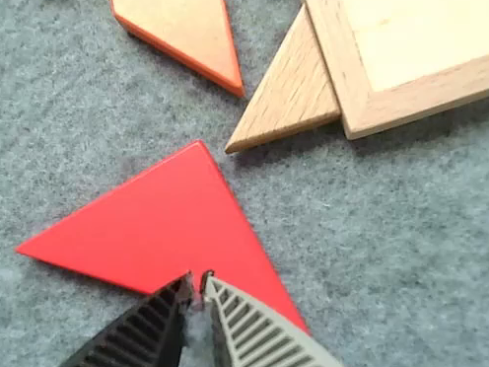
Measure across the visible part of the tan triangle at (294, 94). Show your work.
Actual size ≈ 2.4 cm
Endpoints: (263, 78), (336, 117)
Size in the image = √((336 − 263)² + (117 − 78)²) = 83 px
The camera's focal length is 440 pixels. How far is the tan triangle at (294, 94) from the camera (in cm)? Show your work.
Distance from the camera = focal length × actual size / size in the image = 440 × 2.4 / 83 = 12.7 cm
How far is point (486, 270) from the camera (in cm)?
12.3
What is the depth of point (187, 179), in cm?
13.1
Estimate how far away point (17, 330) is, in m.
0.146
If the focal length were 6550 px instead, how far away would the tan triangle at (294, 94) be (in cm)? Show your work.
Distance from the camera = focal length × actual size / size in the image = 6550 × 2.4 / 83 = 189.4 cm
